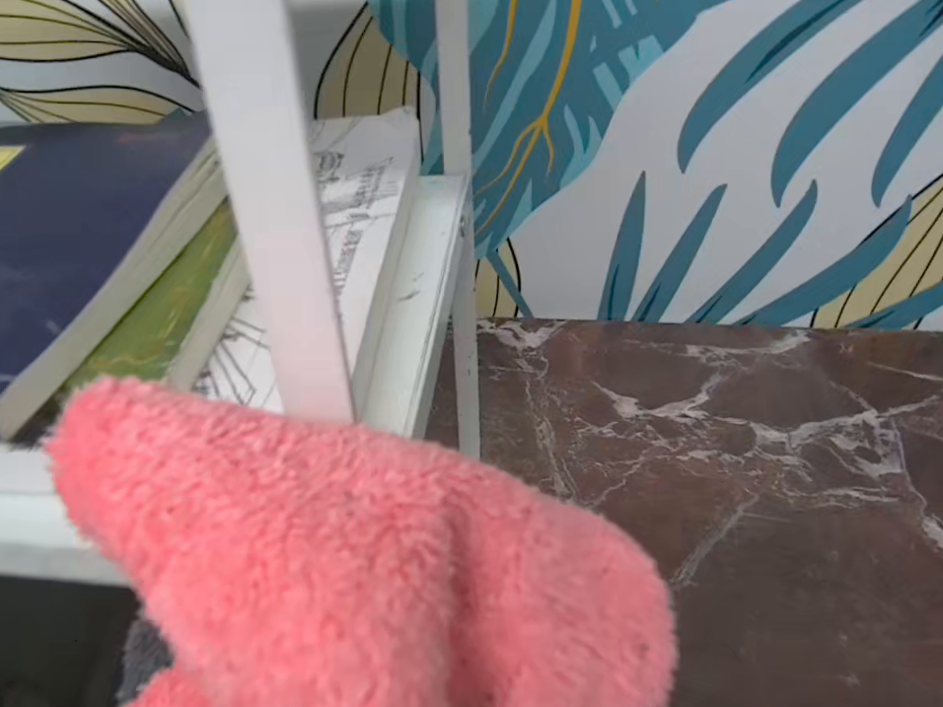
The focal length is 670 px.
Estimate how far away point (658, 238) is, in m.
0.497
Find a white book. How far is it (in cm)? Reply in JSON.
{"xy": [365, 152], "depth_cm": 26.4}
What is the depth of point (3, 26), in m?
0.486
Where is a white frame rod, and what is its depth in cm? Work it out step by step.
Pixel: (247, 94)
Endpoints: (217, 145), (308, 129)
Span in the image = √((308 − 217)² + (145 − 129)²) = 92 px
True span ≈ 1.2 cm
Depth = focal length × true span / span in the image = 670 × 1.2 / 92 = 8.7 cm
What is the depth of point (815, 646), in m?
0.309
